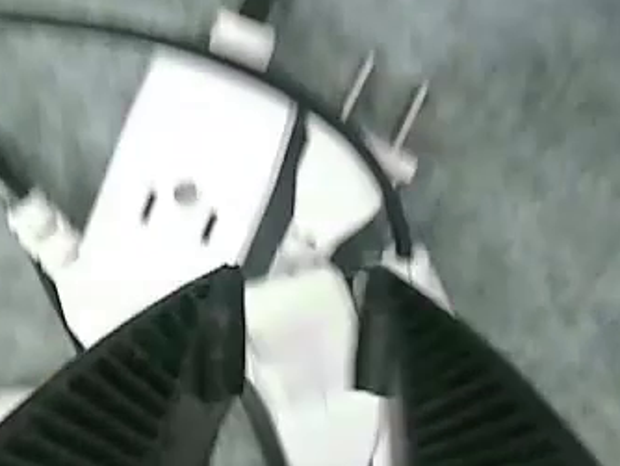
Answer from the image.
Input: So how far away from us is the white plug at (x=309, y=375) in this picture?
Output: 6.7 inches
Input: Depth to the surface at (x=563, y=194), please.
Output: 7.3 inches
Input: Which is further into the scene, the surface at (x=6, y=370) or the surface at (x=609, y=54)?
Output: the surface at (x=6, y=370)
Input: How far away from the viewer does the surface at (x=515, y=84) sit?
Output: 6.8 inches
